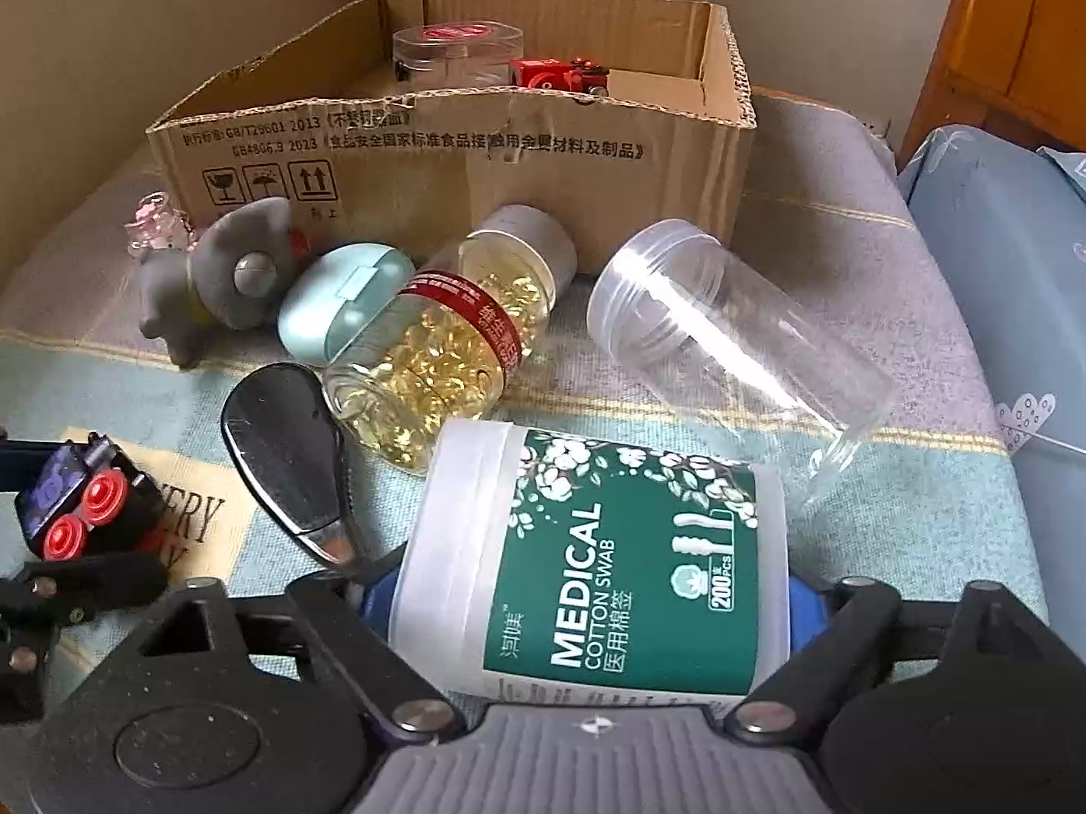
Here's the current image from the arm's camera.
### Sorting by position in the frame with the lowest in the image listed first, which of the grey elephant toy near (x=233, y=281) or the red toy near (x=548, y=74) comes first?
the grey elephant toy

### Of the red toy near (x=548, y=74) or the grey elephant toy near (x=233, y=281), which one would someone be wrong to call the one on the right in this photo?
the grey elephant toy

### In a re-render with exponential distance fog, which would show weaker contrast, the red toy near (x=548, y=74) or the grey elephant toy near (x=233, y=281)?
the red toy

